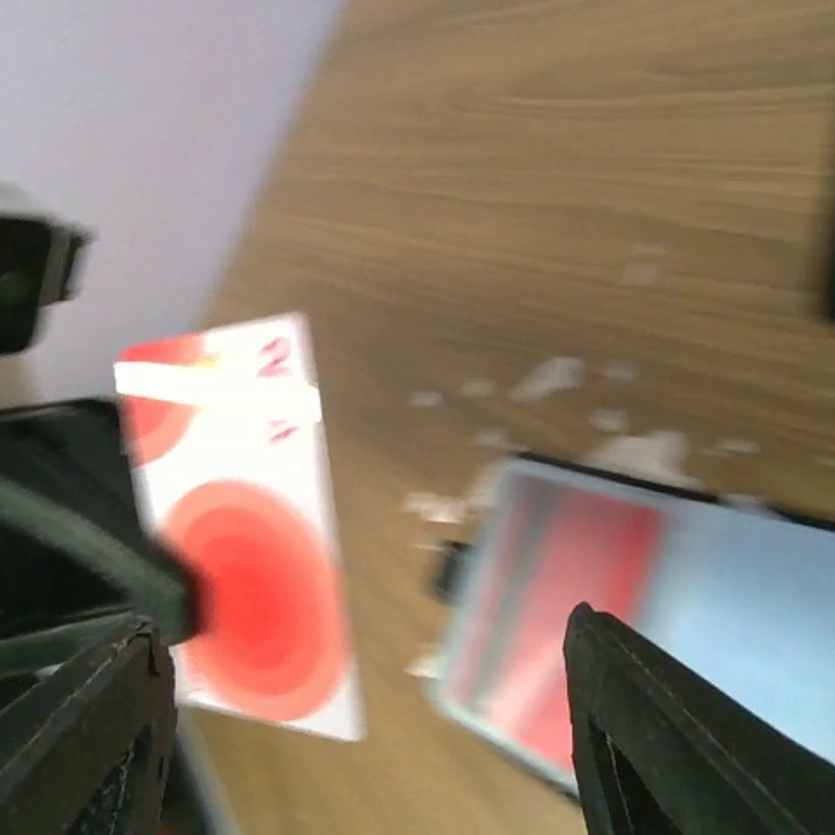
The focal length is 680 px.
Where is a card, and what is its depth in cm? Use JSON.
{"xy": [249, 557], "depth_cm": 14.1}
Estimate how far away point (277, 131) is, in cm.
65.2
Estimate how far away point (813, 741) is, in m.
0.161
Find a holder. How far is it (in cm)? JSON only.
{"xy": [679, 609], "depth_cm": 19.6}
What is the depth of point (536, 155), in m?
0.326
